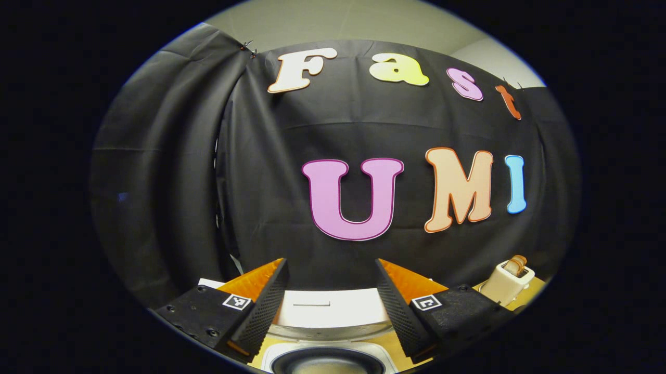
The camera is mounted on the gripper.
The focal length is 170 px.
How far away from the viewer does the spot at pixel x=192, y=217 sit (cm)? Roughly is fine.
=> Close to 37 cm.
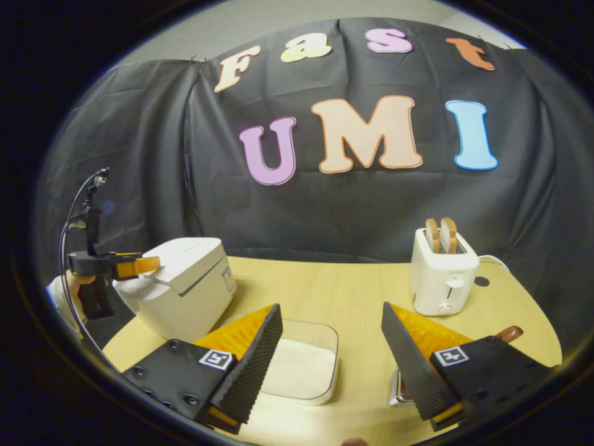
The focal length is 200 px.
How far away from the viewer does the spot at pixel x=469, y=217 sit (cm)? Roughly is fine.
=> Close to 51 cm.
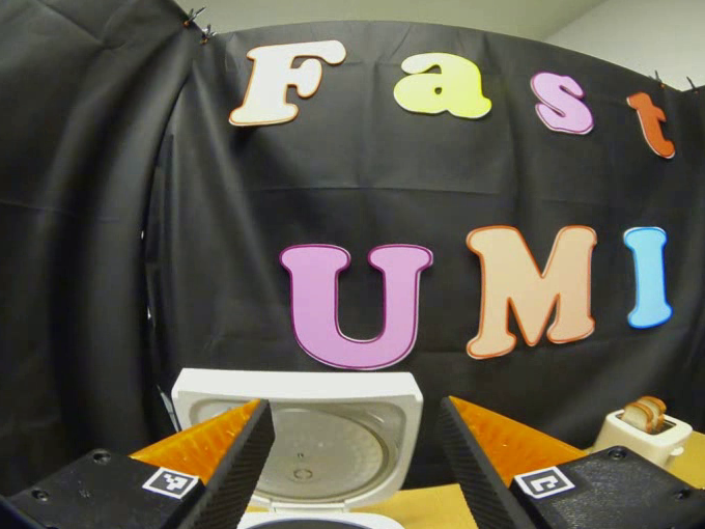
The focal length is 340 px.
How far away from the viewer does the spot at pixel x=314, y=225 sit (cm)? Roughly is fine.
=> Close to 70 cm.
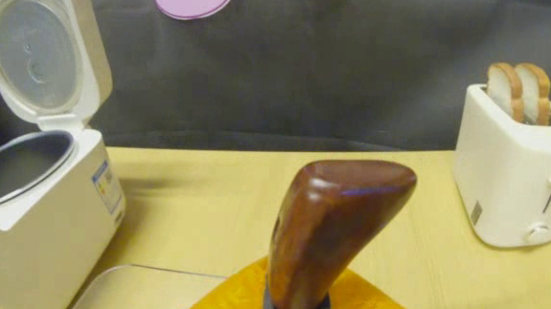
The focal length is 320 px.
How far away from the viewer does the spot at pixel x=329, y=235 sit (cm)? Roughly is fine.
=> Close to 8 cm.
